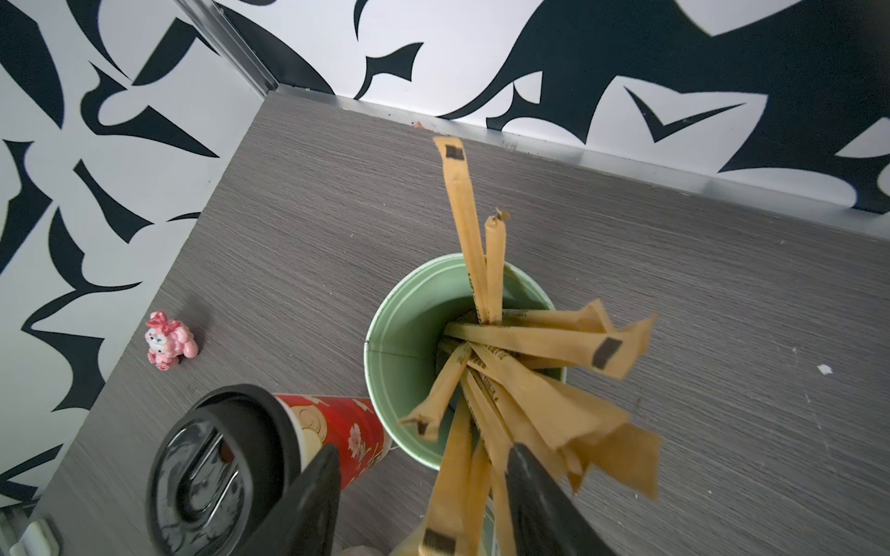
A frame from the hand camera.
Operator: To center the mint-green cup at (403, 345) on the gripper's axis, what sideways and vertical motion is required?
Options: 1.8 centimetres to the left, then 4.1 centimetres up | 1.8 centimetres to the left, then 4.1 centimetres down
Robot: 1.8 centimetres to the left, then 4.1 centimetres down
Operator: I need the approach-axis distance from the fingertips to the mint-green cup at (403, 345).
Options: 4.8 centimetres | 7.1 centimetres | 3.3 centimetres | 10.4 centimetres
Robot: 10.4 centimetres
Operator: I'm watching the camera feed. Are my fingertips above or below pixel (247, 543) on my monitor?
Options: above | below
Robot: above
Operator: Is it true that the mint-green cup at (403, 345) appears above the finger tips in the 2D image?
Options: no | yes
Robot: yes
